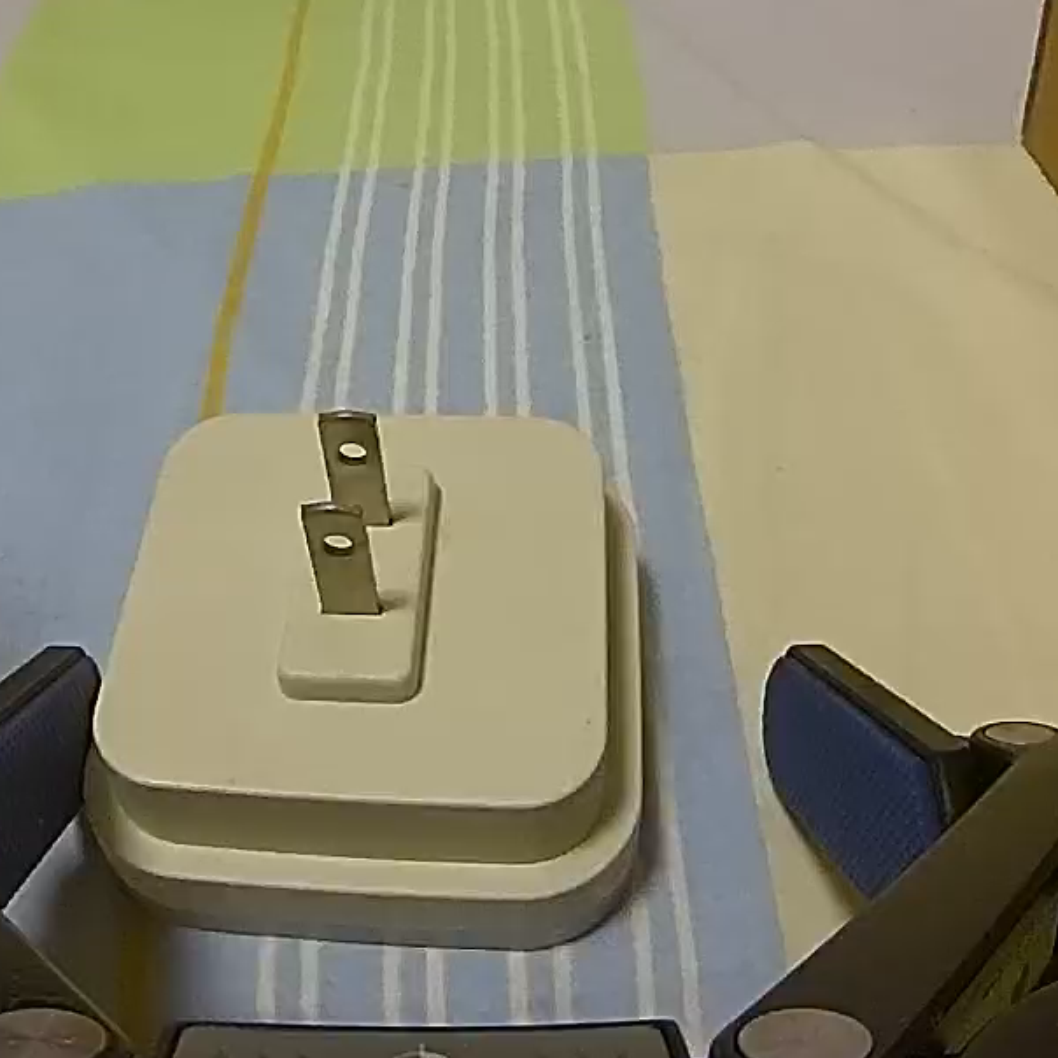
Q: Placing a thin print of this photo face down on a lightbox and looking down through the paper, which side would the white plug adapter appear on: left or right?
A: right
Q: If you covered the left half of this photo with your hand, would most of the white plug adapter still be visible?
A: no
